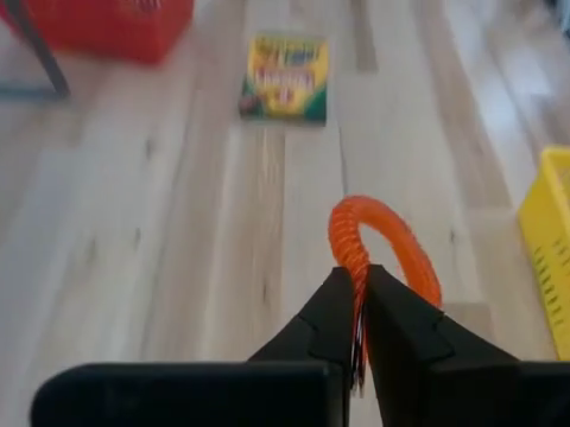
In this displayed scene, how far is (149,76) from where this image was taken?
0.347m

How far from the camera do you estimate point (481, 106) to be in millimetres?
342

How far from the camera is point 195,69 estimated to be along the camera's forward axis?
35.5cm

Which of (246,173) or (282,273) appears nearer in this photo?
(282,273)

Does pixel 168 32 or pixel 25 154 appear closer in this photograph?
pixel 25 154

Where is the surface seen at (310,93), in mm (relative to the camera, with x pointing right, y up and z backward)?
(23, 103, -328)

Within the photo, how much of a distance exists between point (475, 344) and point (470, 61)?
400mm

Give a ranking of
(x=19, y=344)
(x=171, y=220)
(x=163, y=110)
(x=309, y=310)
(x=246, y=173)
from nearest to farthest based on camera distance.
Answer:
(x=309, y=310), (x=19, y=344), (x=171, y=220), (x=246, y=173), (x=163, y=110)

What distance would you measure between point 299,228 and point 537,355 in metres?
0.171

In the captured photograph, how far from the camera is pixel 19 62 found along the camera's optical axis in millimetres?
351

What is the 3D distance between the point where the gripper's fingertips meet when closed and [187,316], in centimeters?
15.3

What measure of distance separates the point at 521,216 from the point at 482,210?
28 mm

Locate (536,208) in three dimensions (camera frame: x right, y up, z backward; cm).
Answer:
(17.1, 0.4, -24.4)

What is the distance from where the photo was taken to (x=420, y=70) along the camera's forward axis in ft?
1.202

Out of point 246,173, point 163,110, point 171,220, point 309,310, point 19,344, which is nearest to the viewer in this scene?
point 309,310

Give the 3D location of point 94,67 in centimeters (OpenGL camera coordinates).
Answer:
(-16.4, 12.8, -35.2)

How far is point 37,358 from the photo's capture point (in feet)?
0.721

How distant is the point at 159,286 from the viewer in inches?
9.56

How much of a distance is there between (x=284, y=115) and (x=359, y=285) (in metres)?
0.247

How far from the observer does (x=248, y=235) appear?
0.263 metres

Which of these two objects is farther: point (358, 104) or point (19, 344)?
point (358, 104)

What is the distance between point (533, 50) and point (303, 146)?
30.1cm

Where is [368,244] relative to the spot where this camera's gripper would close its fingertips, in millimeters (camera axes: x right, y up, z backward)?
(36, -2, -153)

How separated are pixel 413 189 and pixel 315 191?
0.076m

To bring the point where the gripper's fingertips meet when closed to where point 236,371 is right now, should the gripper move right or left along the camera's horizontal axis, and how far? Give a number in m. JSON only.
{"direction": "left", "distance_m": 0.026}

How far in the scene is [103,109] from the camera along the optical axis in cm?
32.4

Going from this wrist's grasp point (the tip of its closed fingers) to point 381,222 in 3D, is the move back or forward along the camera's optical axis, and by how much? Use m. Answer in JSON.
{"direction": "forward", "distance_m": 0.028}
